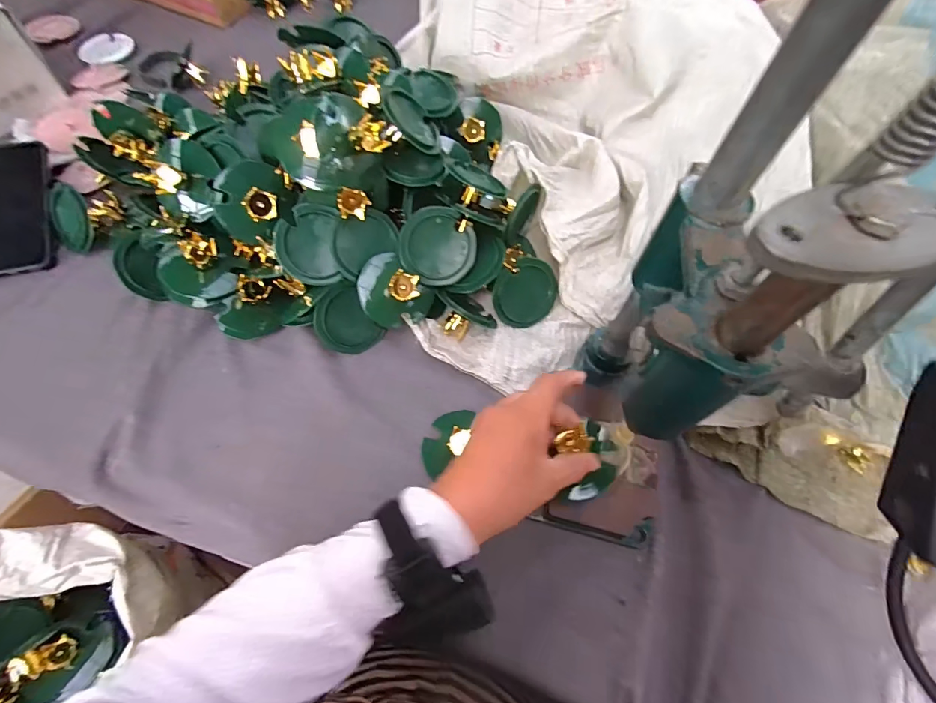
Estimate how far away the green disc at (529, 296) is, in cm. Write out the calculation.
Edge pixels: (524, 254), (524, 328)
Actual size ≈ 8.1 cm
Size in pixels = 328 − 254 = 74 px
Focal length ≈ 430 px
Depth = focal length × actual size ÷ size in pixels = 430 × 8.1 ÷ 74 = 47.1 cm
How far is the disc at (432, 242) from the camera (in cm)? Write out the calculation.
Edge pixels: (437, 206), (437, 287)
Actual size ≈ 8.2 cm
Size in pixels = 287 − 206 = 81 px
Depth = focal length × actual size ÷ size in pixels = 430 × 8.2 ÷ 81 = 43.5 cm
